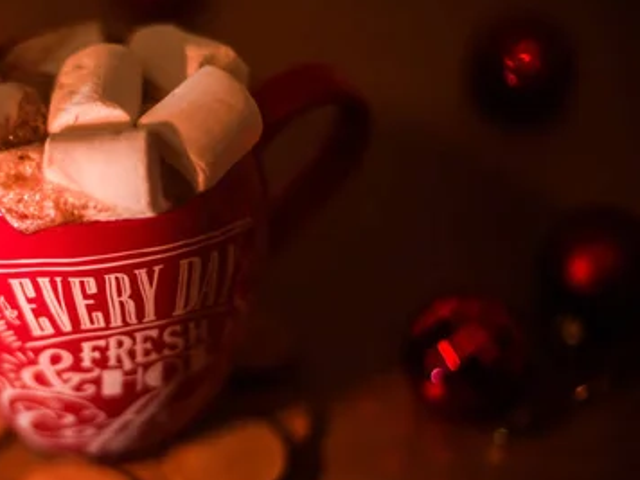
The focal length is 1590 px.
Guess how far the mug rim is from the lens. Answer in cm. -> 40.4 cm
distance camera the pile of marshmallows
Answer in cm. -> 39.9 cm
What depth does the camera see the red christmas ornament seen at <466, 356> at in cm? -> 46.9 cm
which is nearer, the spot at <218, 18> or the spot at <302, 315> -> the spot at <302, 315>
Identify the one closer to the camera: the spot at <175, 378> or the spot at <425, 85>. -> the spot at <175, 378>
